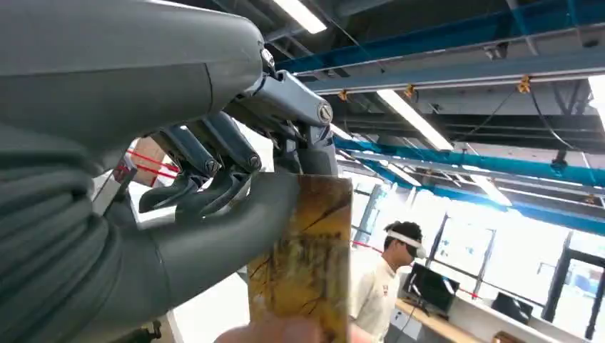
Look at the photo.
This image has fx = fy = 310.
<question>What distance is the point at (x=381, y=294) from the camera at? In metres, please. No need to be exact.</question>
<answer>about 1.70 metres</answer>
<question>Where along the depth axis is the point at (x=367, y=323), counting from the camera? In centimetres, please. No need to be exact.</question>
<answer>about 169 centimetres</answer>
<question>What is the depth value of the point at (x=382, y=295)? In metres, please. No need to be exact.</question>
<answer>about 1.71 metres</answer>
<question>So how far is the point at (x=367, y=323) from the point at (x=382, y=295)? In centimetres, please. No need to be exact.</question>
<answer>about 17 centimetres</answer>
